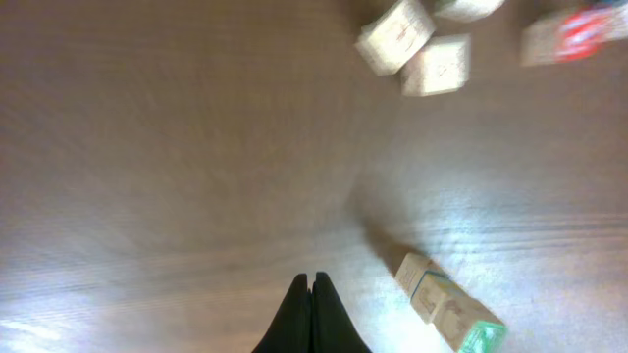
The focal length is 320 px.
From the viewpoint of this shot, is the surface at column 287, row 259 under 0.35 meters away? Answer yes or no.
Yes.

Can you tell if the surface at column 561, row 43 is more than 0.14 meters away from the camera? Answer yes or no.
Yes.

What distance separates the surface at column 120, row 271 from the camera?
It's roughly 0.236 meters from the lens.

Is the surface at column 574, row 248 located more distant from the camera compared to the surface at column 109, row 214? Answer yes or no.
Yes.

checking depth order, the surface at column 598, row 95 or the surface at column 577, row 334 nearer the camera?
The surface at column 598, row 95, by the look of it.

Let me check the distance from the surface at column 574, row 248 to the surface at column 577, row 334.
0.128 meters

